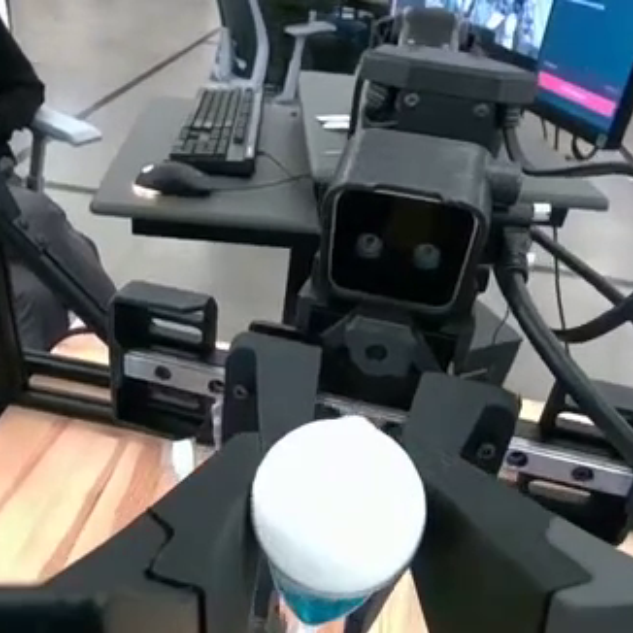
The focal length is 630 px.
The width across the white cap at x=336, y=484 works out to 2.2 cm.
